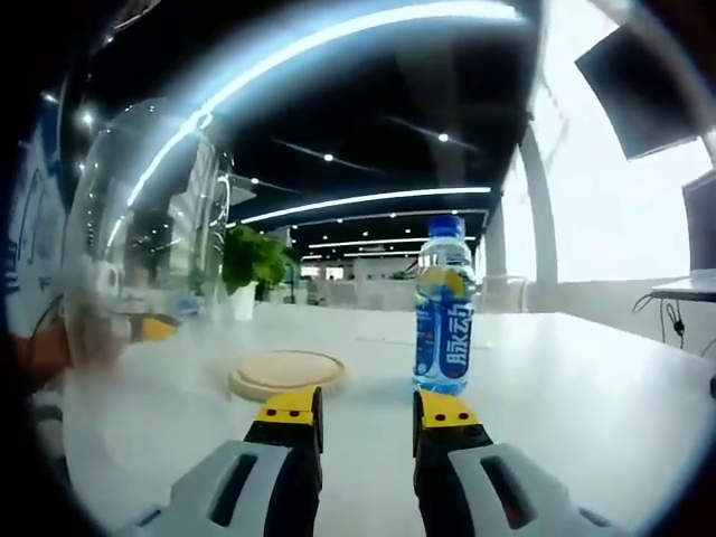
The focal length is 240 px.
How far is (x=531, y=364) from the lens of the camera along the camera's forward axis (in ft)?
0.963

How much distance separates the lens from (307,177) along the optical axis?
3.642 m

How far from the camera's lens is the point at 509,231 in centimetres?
334.1

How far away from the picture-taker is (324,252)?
4952mm

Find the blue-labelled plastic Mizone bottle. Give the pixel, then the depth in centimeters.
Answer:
[444, 303], 23.8 centimeters

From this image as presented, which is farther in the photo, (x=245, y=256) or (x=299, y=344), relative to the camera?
(x=245, y=256)

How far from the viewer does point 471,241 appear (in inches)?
201.29

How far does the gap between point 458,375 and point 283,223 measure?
5.288 m

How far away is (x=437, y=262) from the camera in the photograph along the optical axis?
245 mm

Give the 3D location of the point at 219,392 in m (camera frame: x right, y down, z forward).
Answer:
(-0.169, 0.133, 0.207)

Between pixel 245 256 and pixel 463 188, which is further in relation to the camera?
pixel 463 188

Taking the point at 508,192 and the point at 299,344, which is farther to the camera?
the point at 508,192

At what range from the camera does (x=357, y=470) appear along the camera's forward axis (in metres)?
0.118

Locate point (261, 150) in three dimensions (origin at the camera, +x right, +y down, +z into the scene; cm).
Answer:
(-153.2, -180.2, 281.4)

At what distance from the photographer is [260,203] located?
4.279m

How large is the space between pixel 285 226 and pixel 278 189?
1231mm

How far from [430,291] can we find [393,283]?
3.428 ft

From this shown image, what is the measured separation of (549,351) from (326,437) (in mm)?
414
